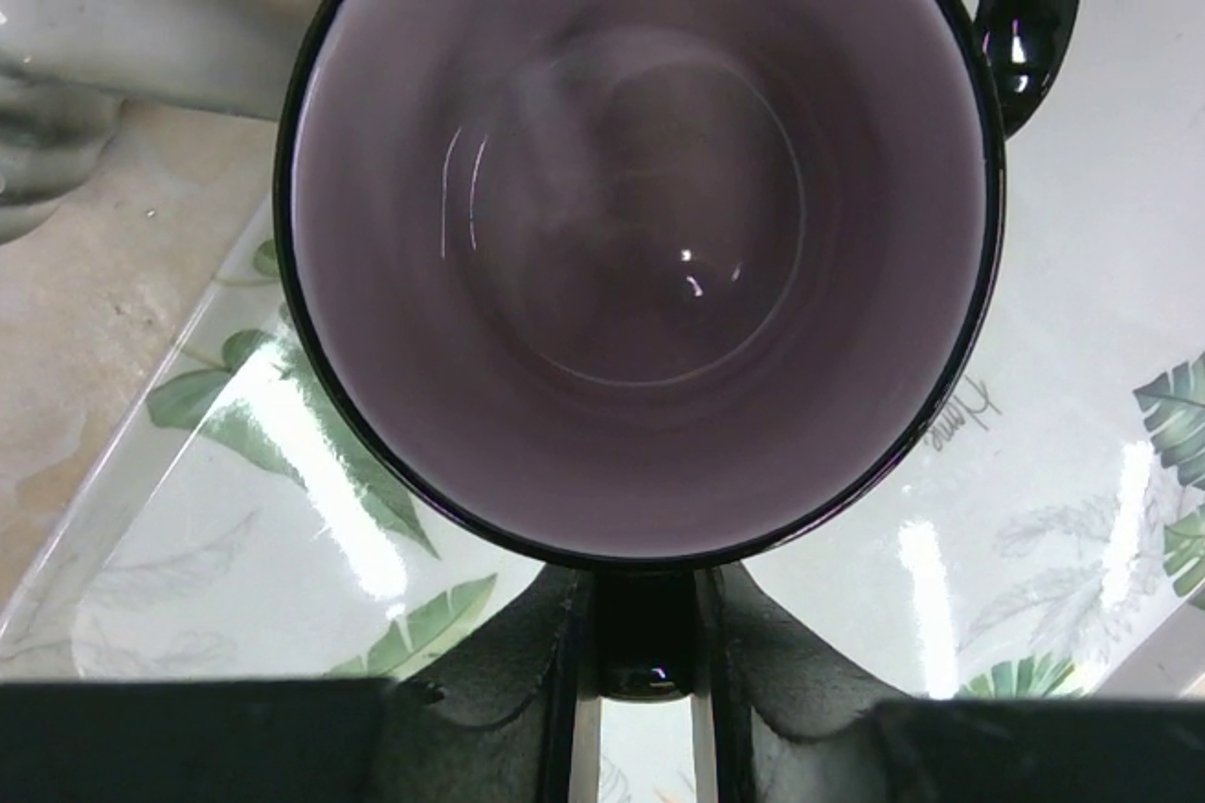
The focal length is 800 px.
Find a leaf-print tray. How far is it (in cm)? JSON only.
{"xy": [1169, 449], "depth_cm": 24.1}
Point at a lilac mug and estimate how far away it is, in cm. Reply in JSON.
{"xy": [638, 210], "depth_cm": 12.8}
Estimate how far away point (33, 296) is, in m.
0.171
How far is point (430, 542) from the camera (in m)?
0.205
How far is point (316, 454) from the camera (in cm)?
19.1
